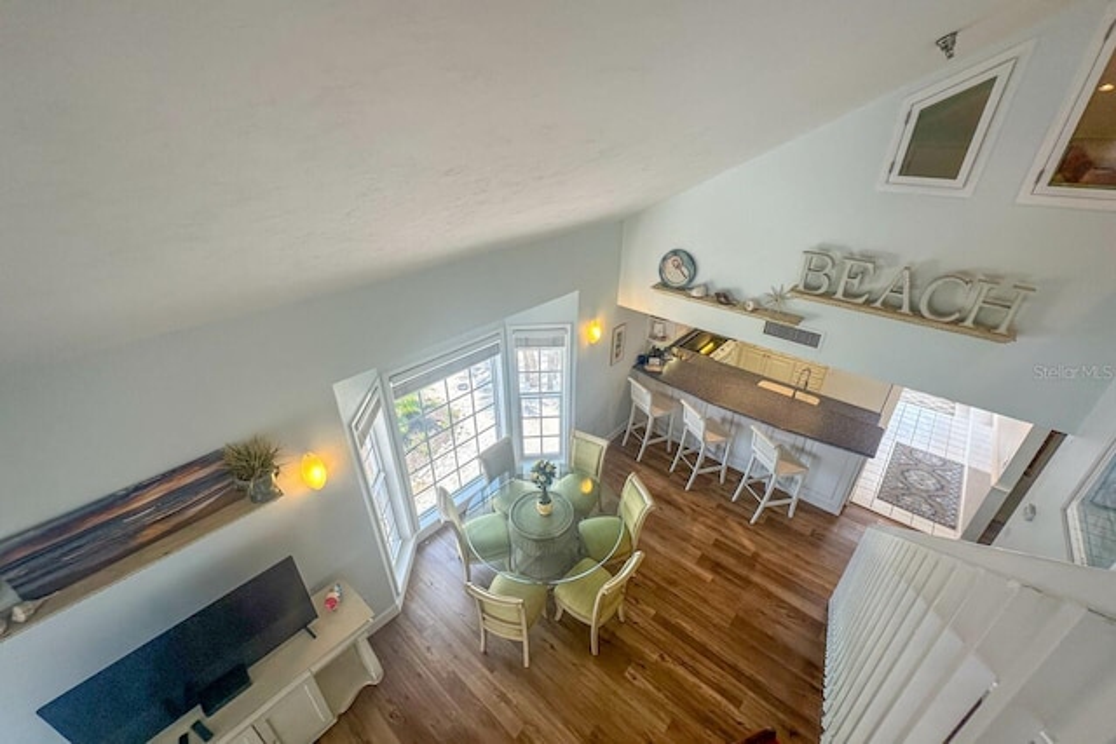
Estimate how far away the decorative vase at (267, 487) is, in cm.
239.6
